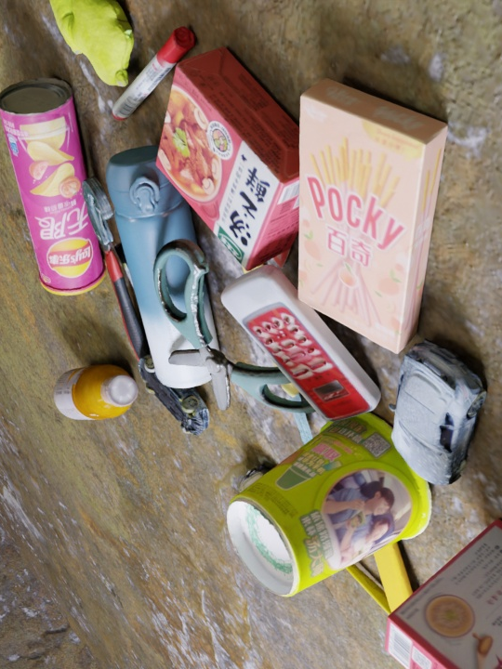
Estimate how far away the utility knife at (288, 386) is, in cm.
69.2
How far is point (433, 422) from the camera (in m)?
0.542
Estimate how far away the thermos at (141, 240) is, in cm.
73.2
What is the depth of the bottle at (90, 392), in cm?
105.5
